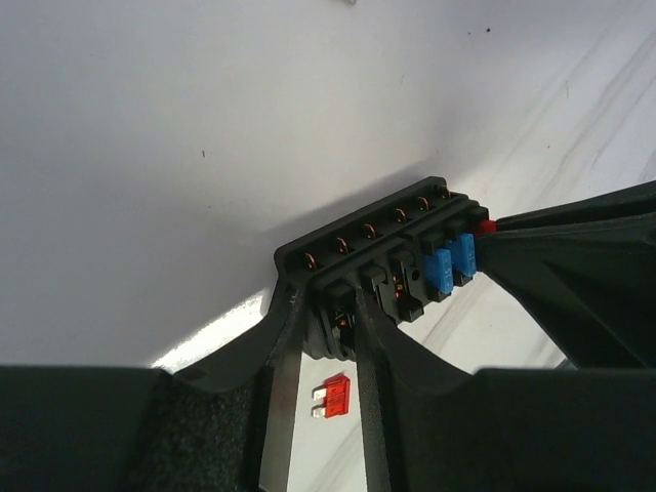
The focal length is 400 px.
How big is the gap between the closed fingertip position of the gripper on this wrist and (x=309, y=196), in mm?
41

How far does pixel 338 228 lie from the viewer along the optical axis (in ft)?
0.534

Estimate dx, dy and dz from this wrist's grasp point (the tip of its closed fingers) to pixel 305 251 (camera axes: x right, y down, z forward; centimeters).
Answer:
(-0.2, -1.6, 0.8)

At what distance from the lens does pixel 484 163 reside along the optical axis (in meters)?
0.231

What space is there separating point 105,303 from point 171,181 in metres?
0.044

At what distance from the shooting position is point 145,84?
12.0 cm

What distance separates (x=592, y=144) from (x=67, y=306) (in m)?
0.361

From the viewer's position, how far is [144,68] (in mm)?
118

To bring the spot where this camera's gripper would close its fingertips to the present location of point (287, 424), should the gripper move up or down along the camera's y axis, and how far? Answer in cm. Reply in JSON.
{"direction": "down", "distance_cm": 3.1}

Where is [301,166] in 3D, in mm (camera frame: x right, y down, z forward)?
(-10, -32, 158)

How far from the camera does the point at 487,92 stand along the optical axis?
220mm

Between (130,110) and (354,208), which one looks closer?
(130,110)

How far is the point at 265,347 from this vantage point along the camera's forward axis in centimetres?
9.1

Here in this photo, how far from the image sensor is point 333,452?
0.669 ft

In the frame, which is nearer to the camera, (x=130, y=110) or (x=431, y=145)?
(x=130, y=110)

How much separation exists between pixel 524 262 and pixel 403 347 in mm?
90

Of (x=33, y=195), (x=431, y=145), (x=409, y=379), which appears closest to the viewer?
(x=409, y=379)

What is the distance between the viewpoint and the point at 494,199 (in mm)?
245

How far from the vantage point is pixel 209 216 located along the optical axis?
0.140 m

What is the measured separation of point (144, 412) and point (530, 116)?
0.909 feet

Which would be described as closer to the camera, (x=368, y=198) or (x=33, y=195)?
(x=33, y=195)

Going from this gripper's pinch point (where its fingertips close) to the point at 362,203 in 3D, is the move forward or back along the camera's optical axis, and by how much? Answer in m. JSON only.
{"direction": "forward", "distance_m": 0.031}

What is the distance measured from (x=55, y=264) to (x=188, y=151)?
52 millimetres

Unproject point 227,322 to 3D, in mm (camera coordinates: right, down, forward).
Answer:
(-38, 28, 153)

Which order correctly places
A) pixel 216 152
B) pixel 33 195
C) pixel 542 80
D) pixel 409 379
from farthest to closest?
pixel 542 80 > pixel 216 152 > pixel 33 195 > pixel 409 379

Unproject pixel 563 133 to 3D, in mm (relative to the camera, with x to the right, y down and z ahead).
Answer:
(166, -81, 281)

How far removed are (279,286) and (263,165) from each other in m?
0.047
